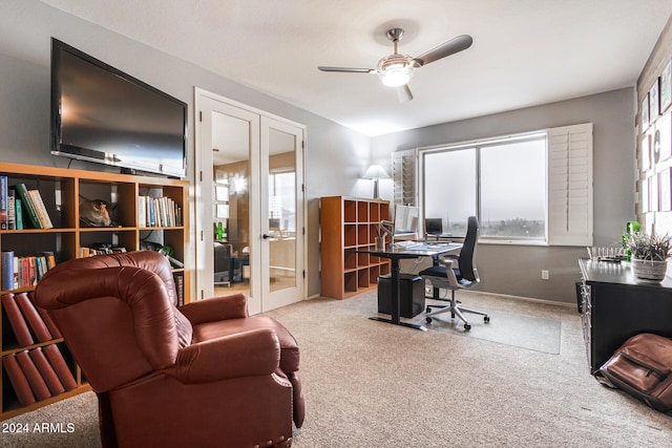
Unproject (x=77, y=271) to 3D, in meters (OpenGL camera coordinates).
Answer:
(-0.98, -0.18, -1.20)

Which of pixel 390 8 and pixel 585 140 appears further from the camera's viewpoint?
pixel 585 140

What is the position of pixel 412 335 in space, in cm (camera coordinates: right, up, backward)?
(72, -105, -298)

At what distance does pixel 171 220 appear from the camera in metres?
2.63

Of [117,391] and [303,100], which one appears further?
[303,100]

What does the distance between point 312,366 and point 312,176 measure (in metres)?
2.75

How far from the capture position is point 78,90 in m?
2.05

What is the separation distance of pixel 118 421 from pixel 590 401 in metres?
2.46

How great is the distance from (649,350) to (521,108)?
11.4 ft

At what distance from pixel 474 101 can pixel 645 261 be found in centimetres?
271

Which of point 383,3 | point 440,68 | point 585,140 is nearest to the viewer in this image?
point 383,3

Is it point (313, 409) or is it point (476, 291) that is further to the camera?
point (476, 291)

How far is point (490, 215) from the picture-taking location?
470 centimetres

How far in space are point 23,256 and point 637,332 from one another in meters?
4.02

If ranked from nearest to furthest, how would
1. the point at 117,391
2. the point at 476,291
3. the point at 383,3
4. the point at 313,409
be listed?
the point at 117,391 < the point at 313,409 < the point at 383,3 < the point at 476,291

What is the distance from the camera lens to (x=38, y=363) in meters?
1.84

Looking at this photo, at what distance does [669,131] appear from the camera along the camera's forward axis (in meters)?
2.39

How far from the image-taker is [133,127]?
2.43 meters

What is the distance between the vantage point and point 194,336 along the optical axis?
5.64 ft

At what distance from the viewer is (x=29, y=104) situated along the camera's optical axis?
211 centimetres

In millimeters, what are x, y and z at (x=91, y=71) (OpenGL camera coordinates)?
(-1644, 1025, -2127)

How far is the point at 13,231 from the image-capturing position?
1771 mm

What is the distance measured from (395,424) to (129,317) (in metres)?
1.39
